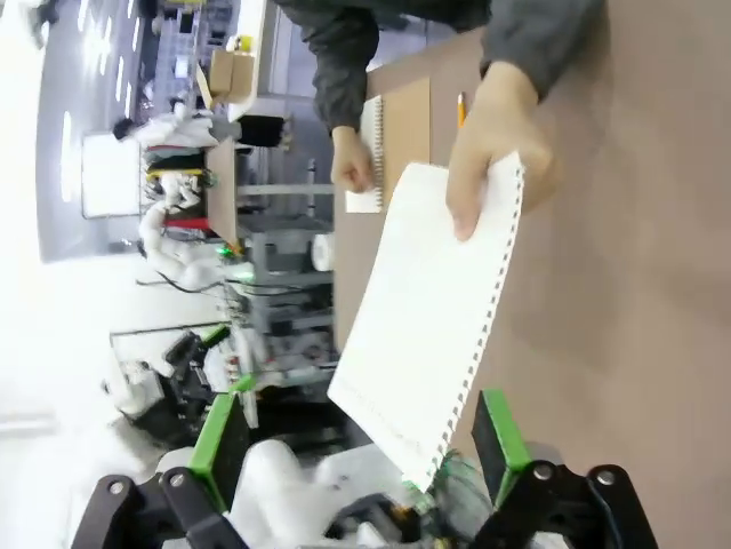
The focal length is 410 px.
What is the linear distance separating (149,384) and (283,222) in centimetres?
215.6

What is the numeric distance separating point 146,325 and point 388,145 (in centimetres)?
352.9

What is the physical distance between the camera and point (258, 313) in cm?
236.6

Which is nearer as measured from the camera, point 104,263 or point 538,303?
point 538,303

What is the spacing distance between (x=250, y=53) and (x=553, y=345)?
1.756m

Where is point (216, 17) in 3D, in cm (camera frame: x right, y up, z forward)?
(-206.1, 371.7, 464.6)

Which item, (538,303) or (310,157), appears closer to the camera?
(538,303)

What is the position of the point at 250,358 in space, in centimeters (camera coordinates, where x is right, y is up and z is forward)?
(-69.4, -43.6, 243.0)

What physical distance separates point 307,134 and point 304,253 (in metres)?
1.363

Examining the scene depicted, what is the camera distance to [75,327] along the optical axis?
314.7 centimetres

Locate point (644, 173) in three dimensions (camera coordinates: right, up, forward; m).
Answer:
(0.243, 0.098, 0.294)

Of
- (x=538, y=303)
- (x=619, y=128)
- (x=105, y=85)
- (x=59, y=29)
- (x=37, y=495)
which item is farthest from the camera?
(x=105, y=85)

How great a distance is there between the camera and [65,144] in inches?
130.64

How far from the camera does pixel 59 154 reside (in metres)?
3.262

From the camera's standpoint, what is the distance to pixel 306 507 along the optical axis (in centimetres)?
73.0

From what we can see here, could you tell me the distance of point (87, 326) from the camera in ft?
10.501

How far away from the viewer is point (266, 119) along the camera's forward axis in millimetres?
3333

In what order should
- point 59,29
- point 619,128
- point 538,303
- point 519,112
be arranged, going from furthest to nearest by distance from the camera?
1. point 59,29
2. point 538,303
3. point 619,128
4. point 519,112

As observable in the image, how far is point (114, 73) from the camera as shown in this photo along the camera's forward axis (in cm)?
391.0

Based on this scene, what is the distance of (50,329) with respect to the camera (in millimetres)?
3018

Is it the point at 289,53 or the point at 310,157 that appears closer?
the point at 289,53

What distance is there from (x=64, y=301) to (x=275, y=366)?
6.983 feet

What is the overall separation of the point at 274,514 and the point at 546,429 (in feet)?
1.837
